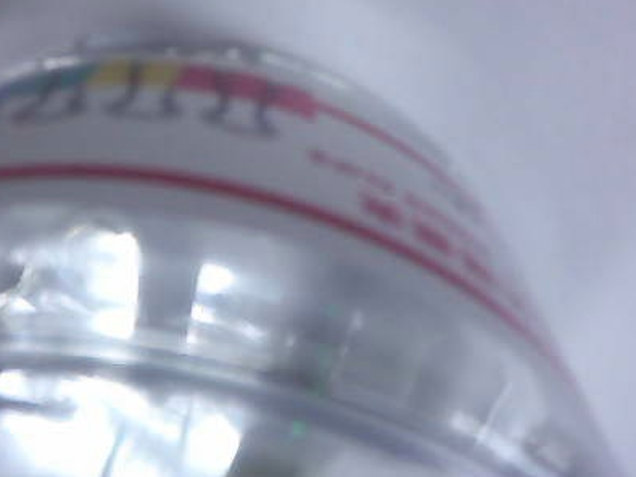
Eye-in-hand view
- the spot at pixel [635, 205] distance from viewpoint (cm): 9.9
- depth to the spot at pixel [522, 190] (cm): 9.8
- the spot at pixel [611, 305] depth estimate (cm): 10.8
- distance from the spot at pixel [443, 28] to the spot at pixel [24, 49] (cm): 5.0
